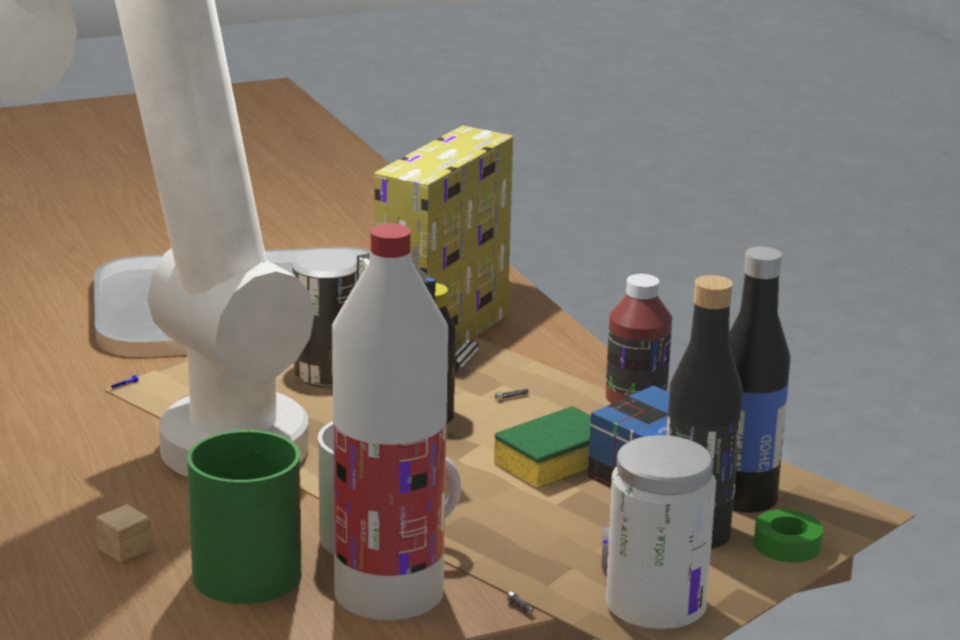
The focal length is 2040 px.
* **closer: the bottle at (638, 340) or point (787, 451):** the bottle at (638, 340)
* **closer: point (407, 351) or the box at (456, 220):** point (407, 351)
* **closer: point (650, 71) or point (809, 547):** point (809, 547)
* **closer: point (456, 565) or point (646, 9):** point (456, 565)
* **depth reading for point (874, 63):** 6.2 m
